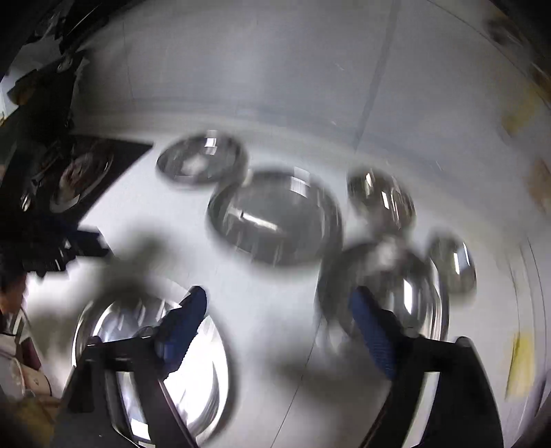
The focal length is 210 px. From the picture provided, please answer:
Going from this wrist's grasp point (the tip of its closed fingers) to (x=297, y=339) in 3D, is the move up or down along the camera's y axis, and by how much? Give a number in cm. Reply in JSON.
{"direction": "down", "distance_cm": 7.5}

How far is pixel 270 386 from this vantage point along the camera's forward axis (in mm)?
167

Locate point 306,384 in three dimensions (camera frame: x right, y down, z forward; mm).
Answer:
(30, 153, 171)

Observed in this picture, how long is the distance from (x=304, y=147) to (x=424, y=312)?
331 millimetres

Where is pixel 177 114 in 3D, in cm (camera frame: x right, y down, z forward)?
(-22.4, -26.6, 38.8)

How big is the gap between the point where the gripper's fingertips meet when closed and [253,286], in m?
0.106

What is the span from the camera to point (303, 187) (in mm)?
326

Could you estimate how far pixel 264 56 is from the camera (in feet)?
0.833

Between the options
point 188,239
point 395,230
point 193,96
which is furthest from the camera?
point 193,96

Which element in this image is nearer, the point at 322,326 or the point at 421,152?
the point at 322,326

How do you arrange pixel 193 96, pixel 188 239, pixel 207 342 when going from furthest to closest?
pixel 193 96 > pixel 188 239 > pixel 207 342

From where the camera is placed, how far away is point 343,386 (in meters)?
0.170

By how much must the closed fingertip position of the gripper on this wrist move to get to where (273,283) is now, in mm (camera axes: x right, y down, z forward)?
(-5, 21, 104)

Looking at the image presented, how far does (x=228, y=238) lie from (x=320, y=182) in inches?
6.91

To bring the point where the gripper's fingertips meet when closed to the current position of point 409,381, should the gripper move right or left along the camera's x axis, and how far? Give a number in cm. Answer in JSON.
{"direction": "right", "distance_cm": 4.1}

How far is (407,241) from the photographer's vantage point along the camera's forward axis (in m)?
0.288

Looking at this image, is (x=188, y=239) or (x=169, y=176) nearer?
(x=188, y=239)

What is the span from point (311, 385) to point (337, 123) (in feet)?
1.210

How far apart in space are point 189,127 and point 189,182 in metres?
0.180

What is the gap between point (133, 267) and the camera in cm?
22.1

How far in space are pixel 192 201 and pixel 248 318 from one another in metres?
0.183

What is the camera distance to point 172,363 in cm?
6.6

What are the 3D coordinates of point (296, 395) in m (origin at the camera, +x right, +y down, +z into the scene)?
(0.020, 0.161, 0.164)

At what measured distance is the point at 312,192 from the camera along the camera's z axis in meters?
0.322

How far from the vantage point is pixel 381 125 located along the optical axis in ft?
0.920

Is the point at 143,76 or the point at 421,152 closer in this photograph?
the point at 421,152

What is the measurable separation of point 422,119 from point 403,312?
286 mm
